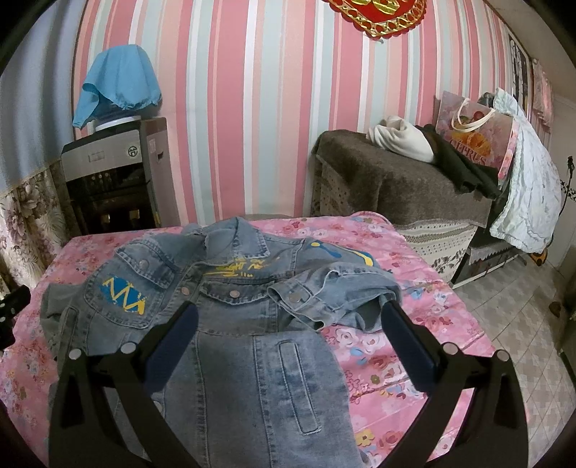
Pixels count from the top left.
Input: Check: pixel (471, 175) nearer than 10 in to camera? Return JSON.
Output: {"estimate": false}
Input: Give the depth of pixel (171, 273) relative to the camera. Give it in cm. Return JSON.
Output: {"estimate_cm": 35.8}
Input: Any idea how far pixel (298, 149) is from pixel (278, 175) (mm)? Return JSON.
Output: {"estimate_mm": 152}
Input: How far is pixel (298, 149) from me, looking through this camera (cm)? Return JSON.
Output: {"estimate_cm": 94.1}
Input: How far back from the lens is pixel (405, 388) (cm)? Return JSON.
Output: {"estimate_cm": 20.8}
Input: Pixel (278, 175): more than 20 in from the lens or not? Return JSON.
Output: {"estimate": true}
